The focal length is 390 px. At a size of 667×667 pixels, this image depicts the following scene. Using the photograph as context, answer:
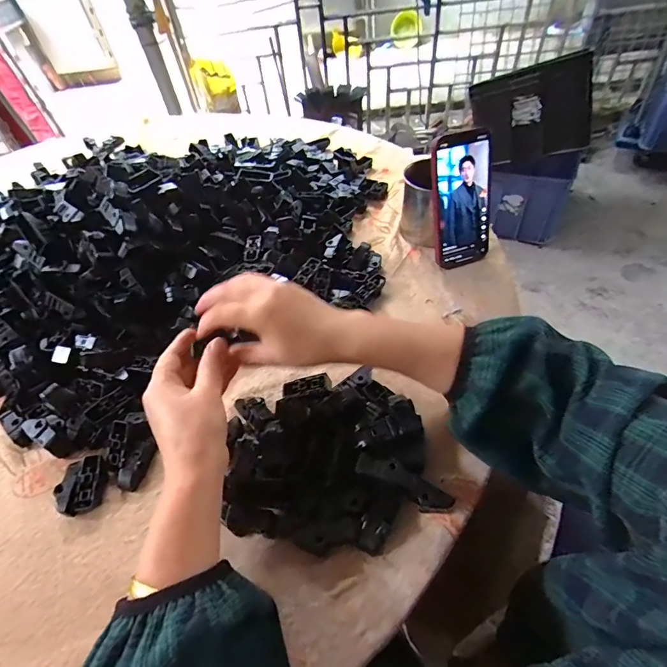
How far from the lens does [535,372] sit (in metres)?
0.31

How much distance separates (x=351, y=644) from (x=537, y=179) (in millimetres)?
1914

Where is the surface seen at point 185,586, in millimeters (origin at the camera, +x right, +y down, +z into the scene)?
(-90, 154, 236)

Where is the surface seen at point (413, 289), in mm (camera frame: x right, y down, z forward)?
(103, -56, 501)

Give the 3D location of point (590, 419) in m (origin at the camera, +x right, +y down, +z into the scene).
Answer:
(0.191, 0.064, 0.288)

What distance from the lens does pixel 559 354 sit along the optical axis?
320mm

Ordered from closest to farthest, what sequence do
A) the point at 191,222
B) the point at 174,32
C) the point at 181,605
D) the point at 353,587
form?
the point at 181,605 → the point at 353,587 → the point at 191,222 → the point at 174,32

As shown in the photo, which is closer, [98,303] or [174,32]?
[98,303]

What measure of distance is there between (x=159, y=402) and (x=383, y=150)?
0.70m

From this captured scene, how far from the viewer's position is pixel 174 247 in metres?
0.47

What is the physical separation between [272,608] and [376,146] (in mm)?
791

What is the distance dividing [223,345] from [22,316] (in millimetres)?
285

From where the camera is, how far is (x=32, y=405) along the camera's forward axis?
403 millimetres

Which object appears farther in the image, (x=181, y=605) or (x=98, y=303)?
(x=98, y=303)

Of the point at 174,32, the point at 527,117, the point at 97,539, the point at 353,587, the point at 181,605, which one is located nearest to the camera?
the point at 181,605

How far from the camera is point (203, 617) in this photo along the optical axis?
0.22 m

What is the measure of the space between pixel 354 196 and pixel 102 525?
21.12 inches

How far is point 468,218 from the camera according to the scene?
0.51 metres

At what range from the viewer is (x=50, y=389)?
14.93 inches

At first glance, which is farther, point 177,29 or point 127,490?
point 177,29

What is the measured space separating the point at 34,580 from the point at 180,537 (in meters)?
0.17

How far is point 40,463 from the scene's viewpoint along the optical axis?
1.256 feet

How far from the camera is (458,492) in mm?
337
